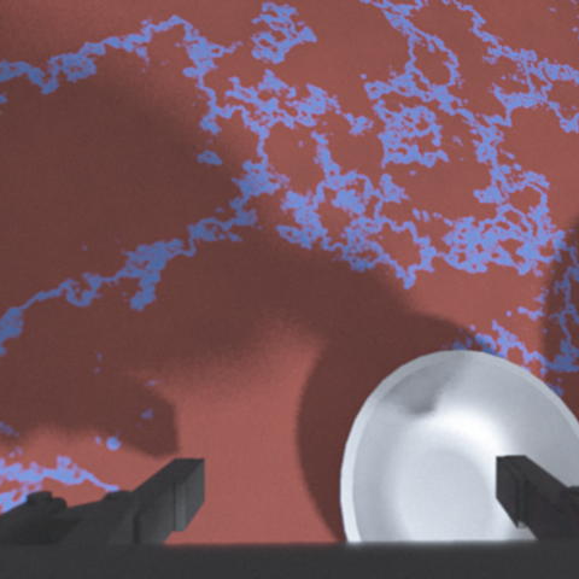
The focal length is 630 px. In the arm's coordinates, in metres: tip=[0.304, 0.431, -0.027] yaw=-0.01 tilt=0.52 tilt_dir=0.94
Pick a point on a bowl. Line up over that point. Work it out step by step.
Bowl: at (454, 449)
Going straight down, the gripper lands at: (343, 481)
Offset right in the image ≈ 0.046 m
Offset up in the image ≈ 0.014 m
Image right, in the arm's axes = (cos(yaw), sin(yaw)) = (cos(-0.01), sin(-0.01)) = (1.000, -0.010)
Image up, in the arm's axes = (-sin(yaw), cos(yaw)) = (0.010, 1.000)
Move = offset right × image right + offset up × image up = 0.046 × (1.000, -0.010) + 0.014 × (0.010, 1.000) = (0.046, 0.014) m
Target = tip + move = (0.304, 0.431) + (0.046, 0.014) = (0.350, 0.445) m
Distance to move = √(0.046² + 0.014²) = 0.048 m
Lined up to begin with (within 0.02 m)? 0.048 ≥ 0.02, so no
